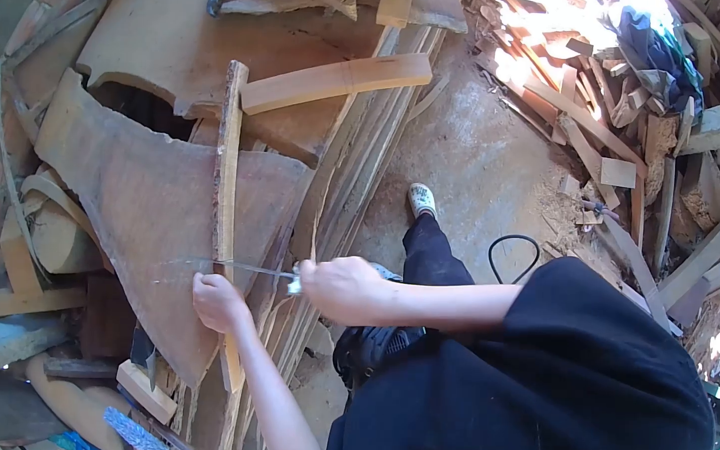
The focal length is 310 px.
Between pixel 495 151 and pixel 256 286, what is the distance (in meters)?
1.177

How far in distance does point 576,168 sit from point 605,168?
16.2cm

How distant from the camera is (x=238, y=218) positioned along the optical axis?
44.3 centimetres

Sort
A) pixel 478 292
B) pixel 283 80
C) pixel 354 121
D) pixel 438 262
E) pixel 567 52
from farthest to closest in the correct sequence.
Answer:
1. pixel 567 52
2. pixel 438 262
3. pixel 354 121
4. pixel 283 80
5. pixel 478 292

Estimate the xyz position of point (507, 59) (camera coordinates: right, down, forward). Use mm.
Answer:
(729, -852, 1256)

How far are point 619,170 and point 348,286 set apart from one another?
1.533 meters

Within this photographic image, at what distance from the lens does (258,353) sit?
1.165ft

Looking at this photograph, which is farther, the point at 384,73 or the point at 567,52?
the point at 567,52

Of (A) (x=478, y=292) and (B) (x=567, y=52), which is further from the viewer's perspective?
(B) (x=567, y=52)

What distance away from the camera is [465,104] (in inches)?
50.87

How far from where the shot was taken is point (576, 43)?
1.037m

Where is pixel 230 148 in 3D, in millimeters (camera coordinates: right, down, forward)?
(-191, -114, 417)

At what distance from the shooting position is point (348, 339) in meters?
0.386

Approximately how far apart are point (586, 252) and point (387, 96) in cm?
126.0

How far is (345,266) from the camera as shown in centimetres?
31.6

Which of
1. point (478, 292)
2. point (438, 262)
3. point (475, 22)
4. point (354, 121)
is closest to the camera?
point (478, 292)

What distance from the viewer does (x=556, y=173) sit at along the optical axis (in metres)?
1.261

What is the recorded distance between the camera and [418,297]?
273 millimetres

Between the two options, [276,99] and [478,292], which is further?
[276,99]

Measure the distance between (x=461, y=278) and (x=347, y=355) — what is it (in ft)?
1.066

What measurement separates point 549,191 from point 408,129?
73.2 cm

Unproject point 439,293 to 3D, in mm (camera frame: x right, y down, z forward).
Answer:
(74, 63, 274)

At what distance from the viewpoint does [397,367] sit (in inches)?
11.48
